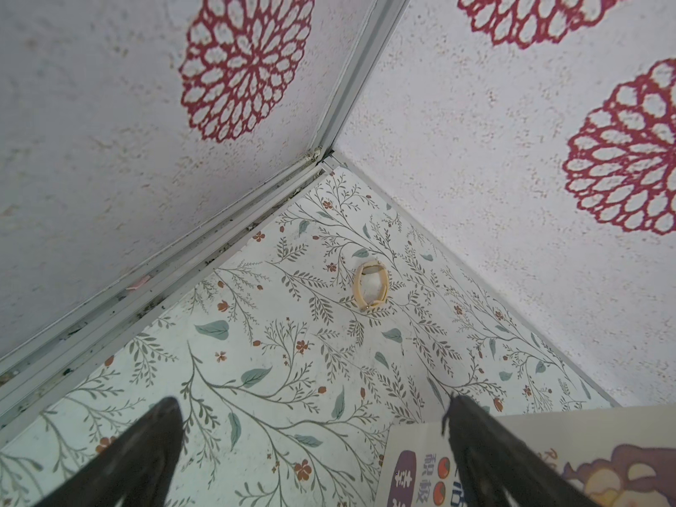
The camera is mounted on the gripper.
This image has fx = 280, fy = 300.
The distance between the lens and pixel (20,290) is 212 mm.
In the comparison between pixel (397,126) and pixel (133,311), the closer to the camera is pixel (133,311).
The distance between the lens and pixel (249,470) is 245 mm.
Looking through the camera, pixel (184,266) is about 322 mm away.
